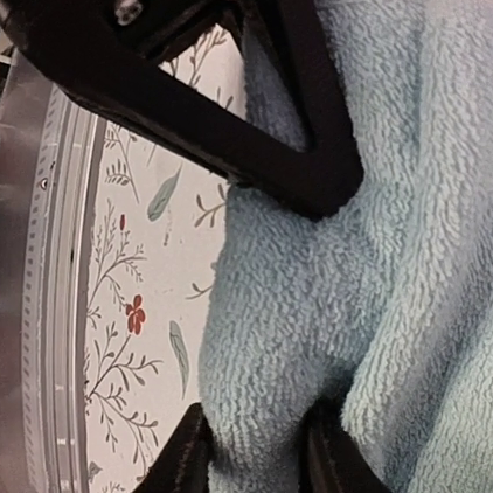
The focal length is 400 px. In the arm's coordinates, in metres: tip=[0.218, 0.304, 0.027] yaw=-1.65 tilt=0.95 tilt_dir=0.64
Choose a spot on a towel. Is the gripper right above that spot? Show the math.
Towel: pixel (455, 303)
Going straight down, the gripper lands at: (298, 403)
Offset right in the image ≈ 0.048 m
Offset up in the image ≈ 0.028 m
Image right, in the arm's axes = (cos(yaw), sin(yaw)) = (cos(-1.65), sin(-1.65)) = (-0.079, -0.997)
Image up, in the arm's axes = (-sin(yaw), cos(yaw)) = (0.997, -0.079)
Move = offset right * image right + offset up * image up = 0.048 * (-0.079, -0.997) + 0.028 * (0.997, -0.079) = (0.024, -0.050) m
Goal = tip + move = (0.218, 0.304) + (0.024, -0.050) = (0.242, 0.254) m
Distance to move = sqrt(0.024^2 + (-0.050)^2) = 0.055 m
Lined up (within 0.02 m)? 0.055 >= 0.02, so no
